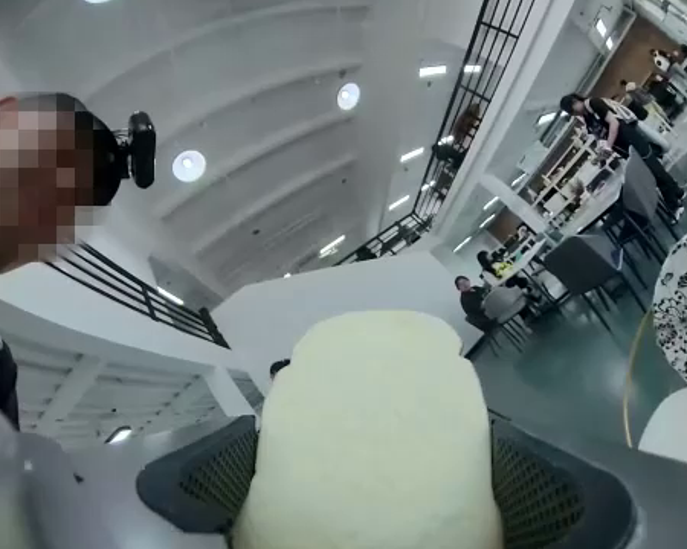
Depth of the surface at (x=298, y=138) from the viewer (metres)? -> 4.72
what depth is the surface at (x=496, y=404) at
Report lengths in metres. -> 1.60
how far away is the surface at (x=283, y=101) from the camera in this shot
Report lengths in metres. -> 3.94
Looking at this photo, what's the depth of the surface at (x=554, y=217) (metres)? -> 3.07
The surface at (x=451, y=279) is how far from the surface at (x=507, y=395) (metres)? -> 2.39
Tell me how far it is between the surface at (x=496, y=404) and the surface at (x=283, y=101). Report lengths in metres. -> 5.67
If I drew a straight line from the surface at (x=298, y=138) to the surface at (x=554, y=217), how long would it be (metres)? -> 5.23
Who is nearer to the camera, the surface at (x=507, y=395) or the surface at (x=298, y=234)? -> surface at (x=507, y=395)
